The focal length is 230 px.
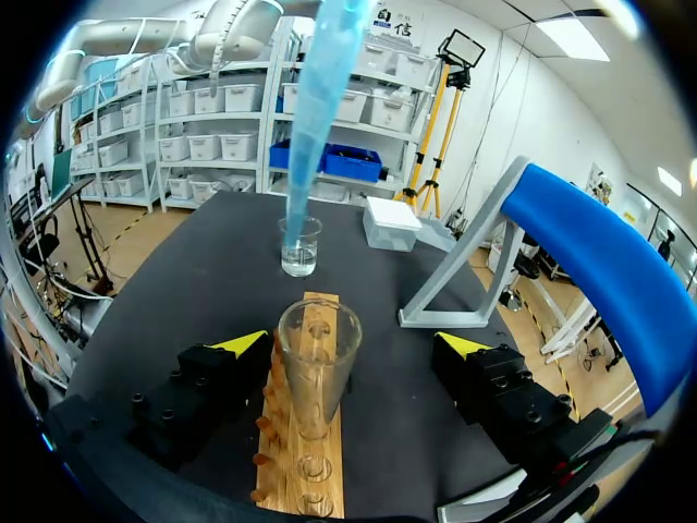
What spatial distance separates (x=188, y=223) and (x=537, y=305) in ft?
8.564

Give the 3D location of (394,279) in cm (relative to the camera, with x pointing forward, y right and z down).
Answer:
(40.8, 7.5, 4.5)

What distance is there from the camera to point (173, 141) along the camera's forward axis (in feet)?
4.435

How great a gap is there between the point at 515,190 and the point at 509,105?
2674 millimetres

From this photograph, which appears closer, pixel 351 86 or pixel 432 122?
pixel 432 122

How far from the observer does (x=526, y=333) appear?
1.370m

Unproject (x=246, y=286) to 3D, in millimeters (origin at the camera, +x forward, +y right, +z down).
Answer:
(327, -165, 49)

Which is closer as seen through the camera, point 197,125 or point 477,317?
point 477,317

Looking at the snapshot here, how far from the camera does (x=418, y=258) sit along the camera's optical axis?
0.480m

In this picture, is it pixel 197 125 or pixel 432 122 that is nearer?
pixel 432 122

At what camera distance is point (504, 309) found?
1.586 metres

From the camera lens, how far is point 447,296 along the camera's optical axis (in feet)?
1.290

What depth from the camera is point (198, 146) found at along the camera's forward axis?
1466mm

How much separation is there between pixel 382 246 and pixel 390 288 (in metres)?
0.123

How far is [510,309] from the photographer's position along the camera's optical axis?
158.6 centimetres

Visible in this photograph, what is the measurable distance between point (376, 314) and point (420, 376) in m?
0.115

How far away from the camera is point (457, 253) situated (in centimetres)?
25.5

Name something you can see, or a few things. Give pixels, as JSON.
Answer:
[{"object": "clear glass test tube", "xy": [317, 361]}, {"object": "rack", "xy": [310, 479]}]
